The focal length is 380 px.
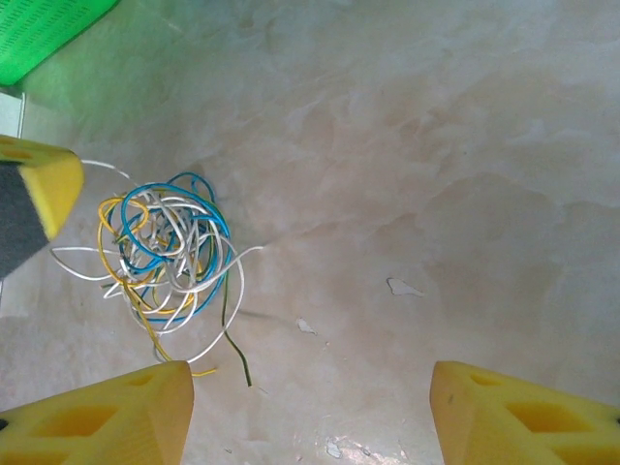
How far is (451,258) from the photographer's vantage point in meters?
0.15

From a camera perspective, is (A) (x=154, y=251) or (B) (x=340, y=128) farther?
(A) (x=154, y=251)

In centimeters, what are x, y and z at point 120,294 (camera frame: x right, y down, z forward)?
(-14.0, 4.2, 27.9)

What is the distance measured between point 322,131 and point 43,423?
160 millimetres

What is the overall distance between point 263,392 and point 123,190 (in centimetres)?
19.8

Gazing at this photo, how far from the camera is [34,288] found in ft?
1.25

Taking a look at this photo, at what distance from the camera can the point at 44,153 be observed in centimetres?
16.4

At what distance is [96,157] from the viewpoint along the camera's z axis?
1.086ft

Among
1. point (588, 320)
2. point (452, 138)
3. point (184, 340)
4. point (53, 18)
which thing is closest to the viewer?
point (588, 320)

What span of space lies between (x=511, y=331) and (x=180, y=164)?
21.7 centimetres

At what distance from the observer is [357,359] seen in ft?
0.54

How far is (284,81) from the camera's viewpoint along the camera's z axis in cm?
20.9

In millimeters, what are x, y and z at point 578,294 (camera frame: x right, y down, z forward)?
(87, 19, 122)

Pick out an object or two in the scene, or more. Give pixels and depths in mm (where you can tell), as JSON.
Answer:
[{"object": "marbled desk", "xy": [436, 145], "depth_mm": 155}, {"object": "cables", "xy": [170, 254]}]

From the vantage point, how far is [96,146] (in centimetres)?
33.3

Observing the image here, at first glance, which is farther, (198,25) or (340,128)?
(198,25)

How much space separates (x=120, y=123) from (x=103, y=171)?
0.04 metres

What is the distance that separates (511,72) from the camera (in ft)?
0.46
